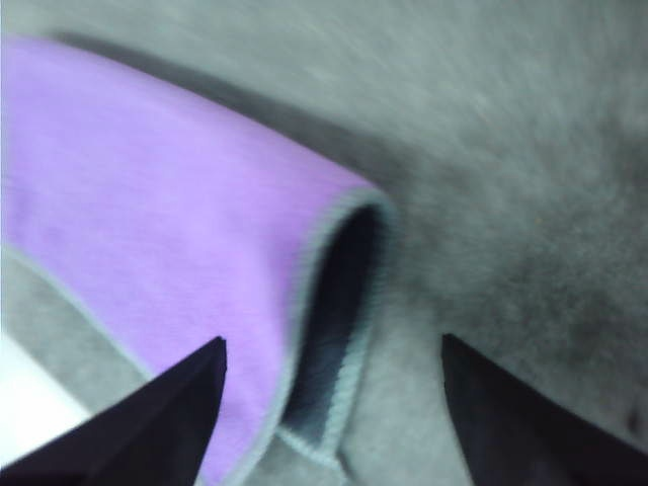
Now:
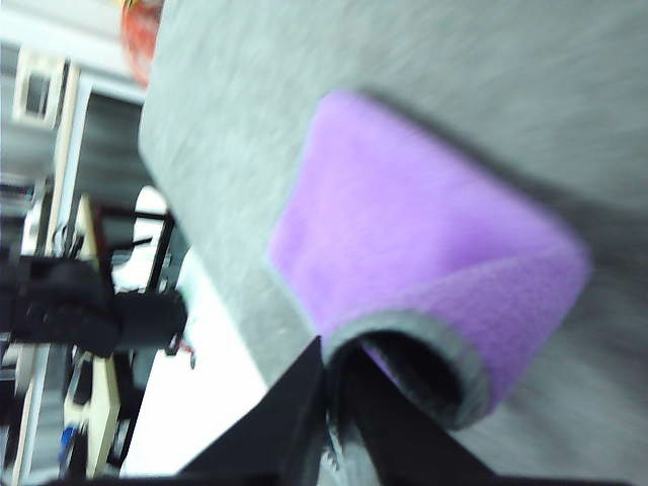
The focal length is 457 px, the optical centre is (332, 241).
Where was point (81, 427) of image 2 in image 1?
out of view
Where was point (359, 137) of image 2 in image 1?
[46, 74]
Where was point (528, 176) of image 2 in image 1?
[186, 66]
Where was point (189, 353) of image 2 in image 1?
out of view
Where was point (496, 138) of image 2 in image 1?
[158, 41]
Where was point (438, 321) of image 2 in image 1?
moved
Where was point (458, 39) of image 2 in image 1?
out of view
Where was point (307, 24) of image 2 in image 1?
out of view
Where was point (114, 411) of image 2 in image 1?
out of view
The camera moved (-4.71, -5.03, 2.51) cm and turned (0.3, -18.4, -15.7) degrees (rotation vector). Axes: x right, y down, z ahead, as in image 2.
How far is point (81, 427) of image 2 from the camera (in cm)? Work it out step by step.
Match in image 1: out of view, so can't triangulate
Depth ≈ 89.7 cm
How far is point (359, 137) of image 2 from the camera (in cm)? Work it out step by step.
Match in image 1: (46, 74)
Lens distortion: small
Corrected for the turn = (46, 74) rotated by (-0.3, 18.4, 15.7) degrees = (266, 51)
Parallax in x = 266 - 359 = -93 px
Pixels from centre = 266 - 332 = -66 px
Depth = (focal length × move right - pixels from centre × move ahead) / parallax = (457 × (-4.71) - (-66) × 2.51) / (-93) = (-2152.47 - (-165.66)) / (-93) = -1986.81 / (-93) = 21.4 cm
